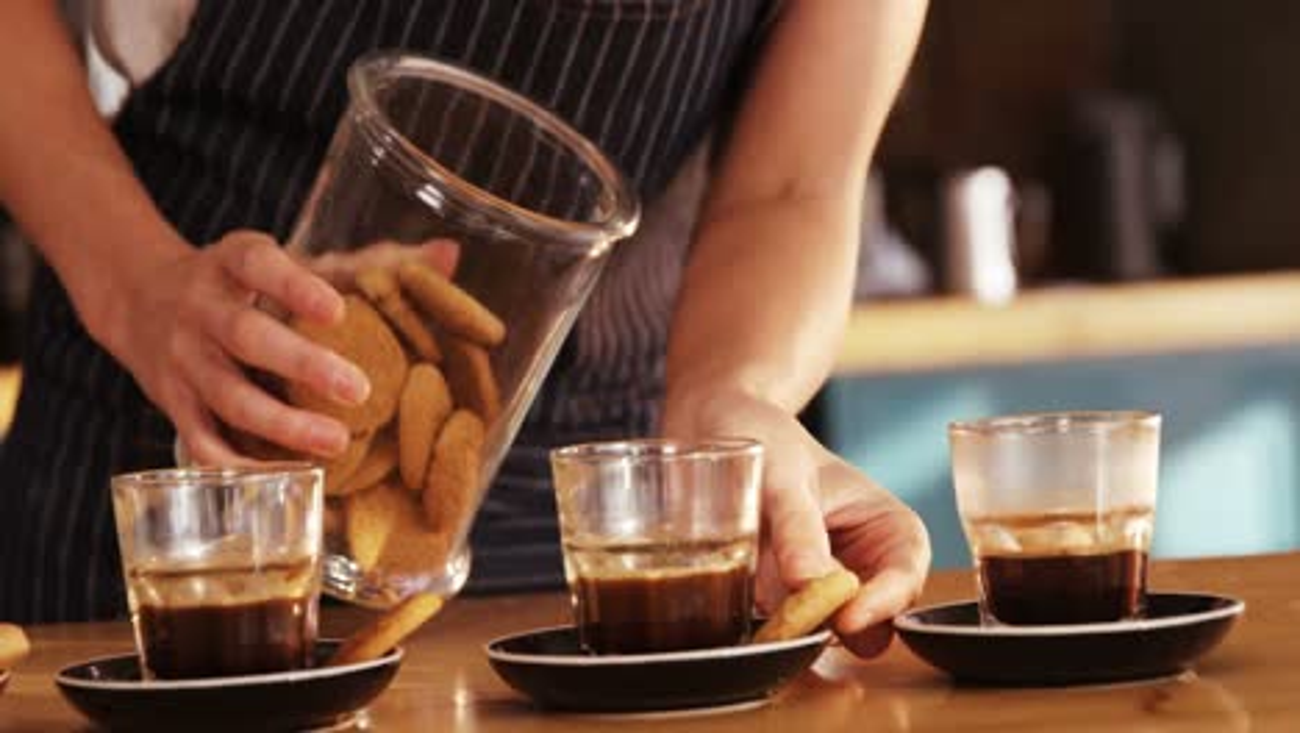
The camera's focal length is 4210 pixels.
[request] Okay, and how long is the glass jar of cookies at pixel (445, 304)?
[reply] Approximately 0.24 metres.
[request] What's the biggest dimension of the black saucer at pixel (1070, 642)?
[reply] Approximately 0.13 metres.
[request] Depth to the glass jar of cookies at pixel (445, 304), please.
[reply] Approximately 1.84 metres.
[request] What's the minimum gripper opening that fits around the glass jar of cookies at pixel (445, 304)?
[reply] Approximately 0.13 metres.
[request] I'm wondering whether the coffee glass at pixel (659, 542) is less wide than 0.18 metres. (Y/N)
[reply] Y.
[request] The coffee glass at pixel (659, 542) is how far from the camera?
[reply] Approximately 1.71 metres.
